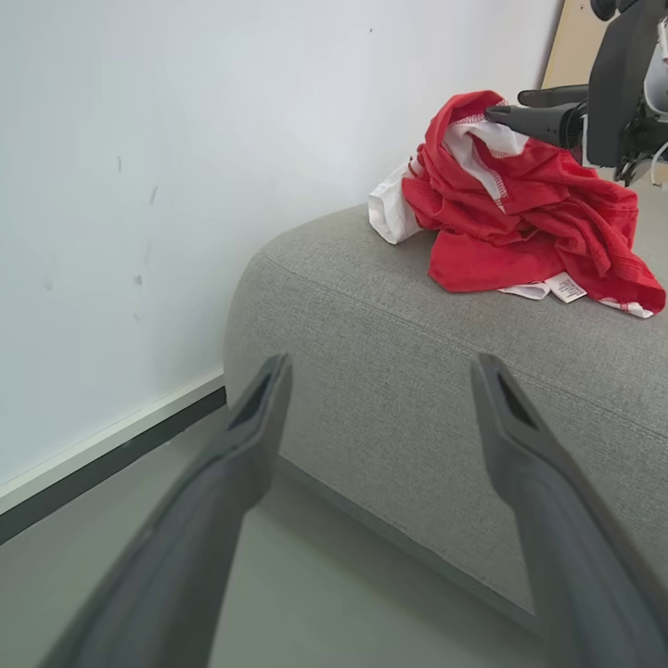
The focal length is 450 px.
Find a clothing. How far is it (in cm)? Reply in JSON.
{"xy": [532, 219], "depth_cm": 39.8}
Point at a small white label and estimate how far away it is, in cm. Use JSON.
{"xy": [560, 284], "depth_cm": 42.0}
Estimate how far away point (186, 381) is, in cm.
62.7
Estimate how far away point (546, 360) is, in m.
0.37
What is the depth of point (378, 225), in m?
0.48
